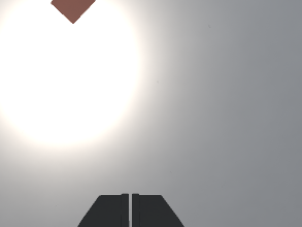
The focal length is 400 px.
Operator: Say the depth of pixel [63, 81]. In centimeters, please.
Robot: About 44.3 centimeters
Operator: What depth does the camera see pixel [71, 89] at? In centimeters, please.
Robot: About 44.8 centimeters
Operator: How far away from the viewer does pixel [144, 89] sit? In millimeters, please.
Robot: About 452 millimeters
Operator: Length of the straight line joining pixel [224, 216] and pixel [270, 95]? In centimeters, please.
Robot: About 18.6 centimeters
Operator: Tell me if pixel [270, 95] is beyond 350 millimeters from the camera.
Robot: Yes
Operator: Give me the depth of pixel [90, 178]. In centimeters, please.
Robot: About 50.9 centimeters
